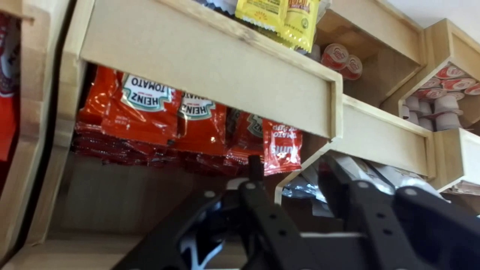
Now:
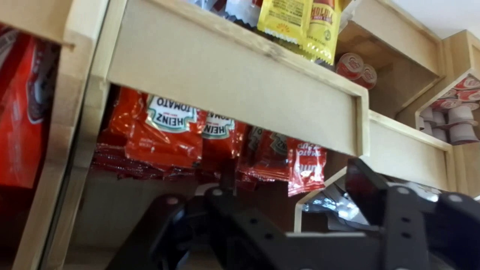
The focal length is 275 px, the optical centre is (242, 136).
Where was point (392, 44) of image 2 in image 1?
[373, 32]
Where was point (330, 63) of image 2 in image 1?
[309, 51]
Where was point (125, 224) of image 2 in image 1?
[111, 208]
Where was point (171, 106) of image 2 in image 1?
[145, 86]
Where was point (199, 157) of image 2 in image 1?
[174, 135]
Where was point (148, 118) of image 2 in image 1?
[123, 97]
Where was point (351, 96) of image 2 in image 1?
[326, 81]
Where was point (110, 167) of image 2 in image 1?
[94, 152]
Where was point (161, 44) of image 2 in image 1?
[134, 25]
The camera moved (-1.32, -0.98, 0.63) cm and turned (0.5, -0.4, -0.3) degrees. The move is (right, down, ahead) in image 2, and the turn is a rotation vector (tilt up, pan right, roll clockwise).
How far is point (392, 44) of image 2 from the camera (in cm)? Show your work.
Same point in image 1: (373, 32)
Lens distortion: small
Corrected for the turn = (373, 32) rotated by (-0.5, 0.4, 0.3) degrees = (375, 35)
Shift in x = 375 - 392 = -17 px
Pixels from centre = 375 - 242 = 133 px
Depth = (focal length * move right - pixels from centre * move ahead) / shift = (275 * (-1.32) - 133 * 0.63) / (-17) = (-363 - 83.79) / (-17) = -446.79 / (-17) = 26.3 cm
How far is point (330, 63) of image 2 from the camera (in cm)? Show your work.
Same point in image 1: (309, 51)
Lens distortion: small
Corrected for the turn = (309, 51) rotated by (-0.5, 0.4, 0.3) degrees = (311, 54)
Shift in x = 311 - 330 = -19 px
Pixels from centre = 311 - 242 = 69 px
Depth = (focal length * move right - pixels from centre * move ahead) / shift = (275 * (-1.32) - 69 * 0.63) / (-19) = (-363 - 43.47) / (-19) = -406.47 / (-19) = 21.4 cm
